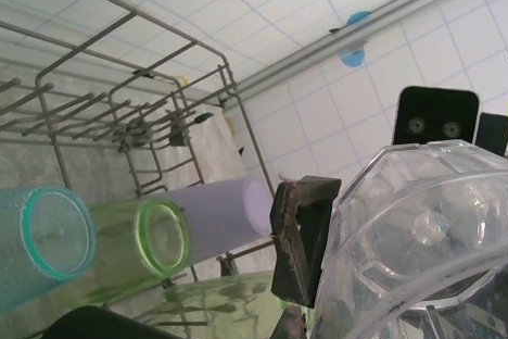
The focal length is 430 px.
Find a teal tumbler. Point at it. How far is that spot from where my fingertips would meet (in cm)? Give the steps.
Where the fingertips would meet: at (316, 329), depth ≈ 9.6 cm
Teal tumbler: at (30, 240), depth ≈ 21.6 cm
Ahead = object depth - fingertip depth = 21.6 - 9.6 = 12.0 cm
Right of the fingertips ≈ -14.4 cm
Down from the fingertips ≈ -0.3 cm
Straight-line distance = √(ahead² + right² + down²) = √(12.0² + (-14.4)² + (-0.3)²) = 18.7 cm
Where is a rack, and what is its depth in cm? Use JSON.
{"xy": [136, 120], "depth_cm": 49.9}
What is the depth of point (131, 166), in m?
0.516
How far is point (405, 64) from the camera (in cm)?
79.3
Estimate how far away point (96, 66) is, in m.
0.550
